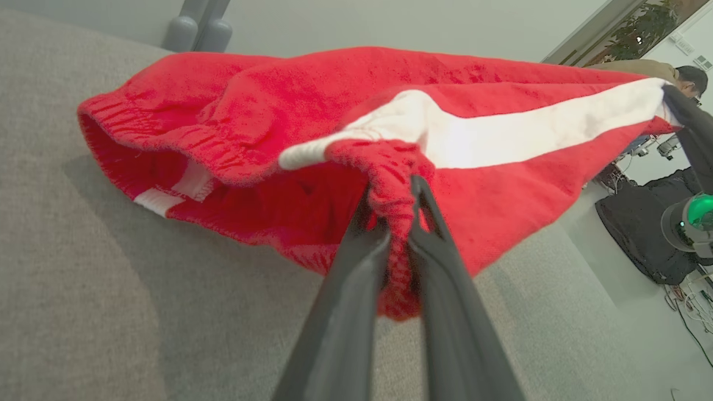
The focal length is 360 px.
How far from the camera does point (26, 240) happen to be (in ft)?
0.499

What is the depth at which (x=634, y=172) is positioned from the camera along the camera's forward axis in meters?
2.281

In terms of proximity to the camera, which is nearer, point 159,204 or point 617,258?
point 159,204

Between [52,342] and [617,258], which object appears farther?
[617,258]

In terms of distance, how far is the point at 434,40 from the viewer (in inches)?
29.94

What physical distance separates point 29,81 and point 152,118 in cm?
9.2

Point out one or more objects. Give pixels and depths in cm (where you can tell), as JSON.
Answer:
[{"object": "red-and-white garment", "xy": [244, 106]}, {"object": "grey bench", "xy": [22, 245], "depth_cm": 15.0}]

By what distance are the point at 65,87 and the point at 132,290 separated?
0.130 meters

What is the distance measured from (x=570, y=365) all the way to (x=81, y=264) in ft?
1.345

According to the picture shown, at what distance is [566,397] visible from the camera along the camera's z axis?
1.049 ft

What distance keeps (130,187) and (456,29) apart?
76.0 cm

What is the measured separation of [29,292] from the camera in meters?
0.144

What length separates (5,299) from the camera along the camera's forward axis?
0.454 feet

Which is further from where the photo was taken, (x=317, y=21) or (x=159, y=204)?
(x=317, y=21)

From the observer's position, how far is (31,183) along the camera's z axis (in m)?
0.165

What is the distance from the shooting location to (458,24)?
74.3 cm

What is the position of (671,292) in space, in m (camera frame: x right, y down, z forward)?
(1.730, 0.514, 1.854)

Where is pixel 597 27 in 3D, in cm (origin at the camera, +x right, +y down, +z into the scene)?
(215.3, -153.7, 288.9)
